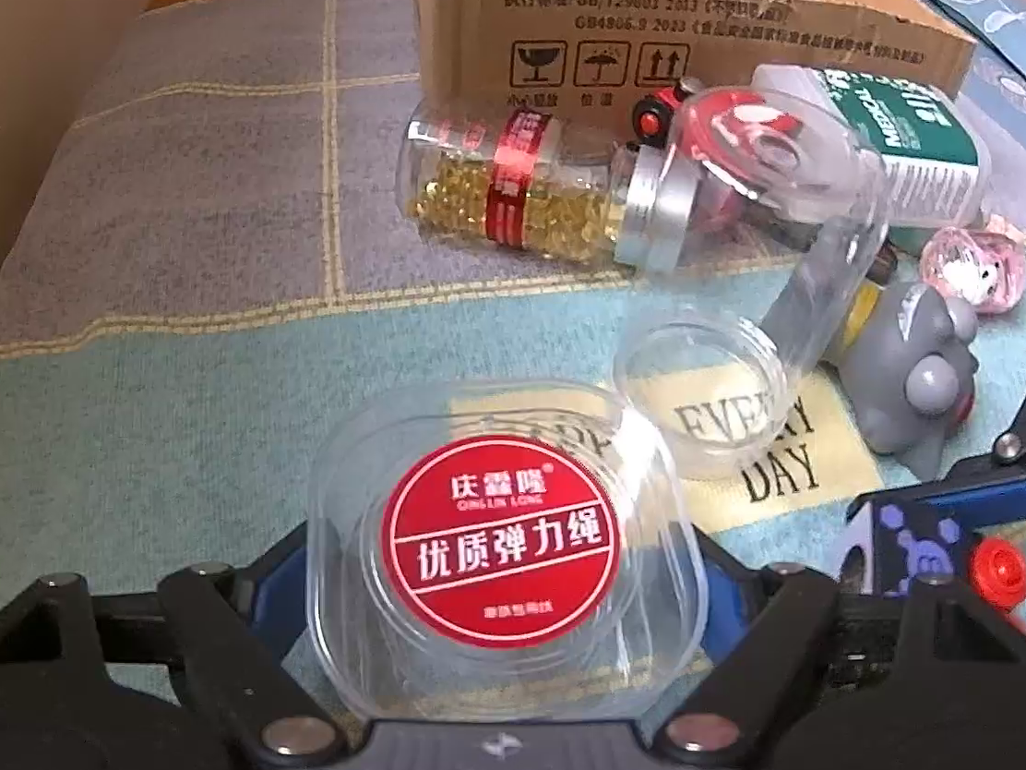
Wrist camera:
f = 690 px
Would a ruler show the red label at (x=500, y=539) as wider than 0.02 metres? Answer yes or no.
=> Yes.
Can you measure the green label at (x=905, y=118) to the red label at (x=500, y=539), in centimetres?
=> Around 20.7 centimetres.
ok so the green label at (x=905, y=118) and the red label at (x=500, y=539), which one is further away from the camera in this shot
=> The green label.
